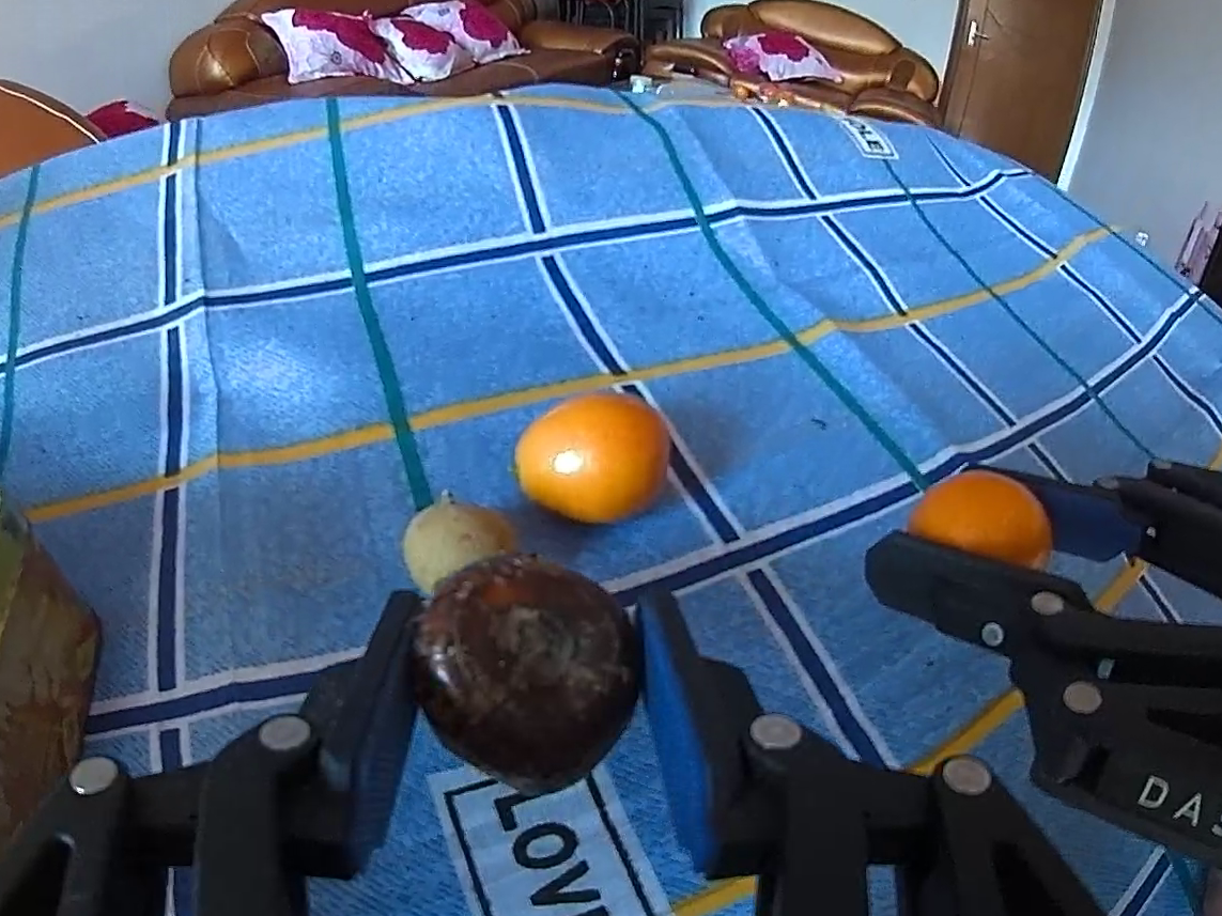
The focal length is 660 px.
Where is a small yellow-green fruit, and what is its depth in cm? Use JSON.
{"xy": [460, 538], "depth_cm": 15.0}
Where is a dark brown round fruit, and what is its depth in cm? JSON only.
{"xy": [524, 682], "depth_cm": 9.6}
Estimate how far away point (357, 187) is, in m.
0.255
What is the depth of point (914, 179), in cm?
32.9
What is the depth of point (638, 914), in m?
0.104
